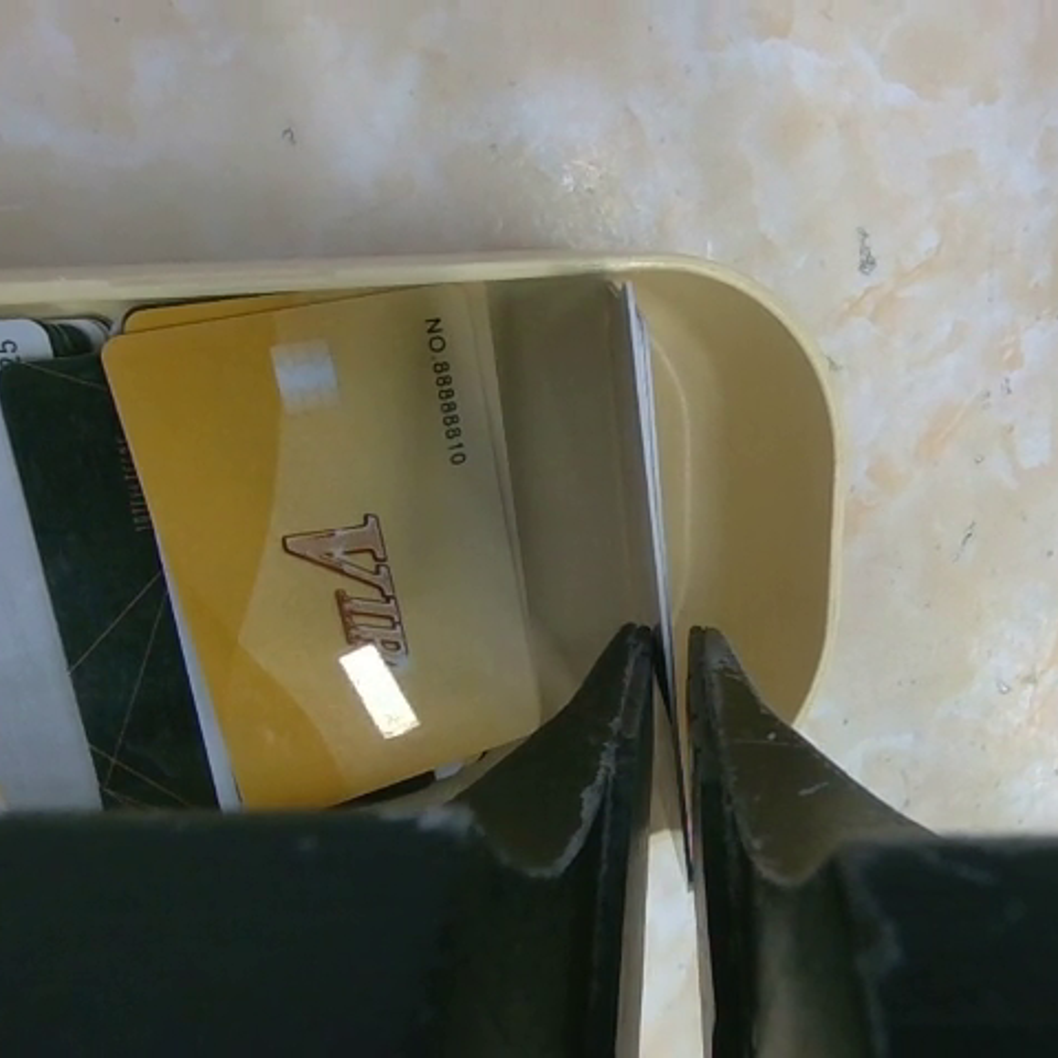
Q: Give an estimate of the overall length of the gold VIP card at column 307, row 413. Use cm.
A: close to 8.2 centimeters
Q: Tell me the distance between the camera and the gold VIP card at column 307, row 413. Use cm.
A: Roughly 14.9 centimeters.
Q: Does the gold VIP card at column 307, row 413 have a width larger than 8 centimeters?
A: no
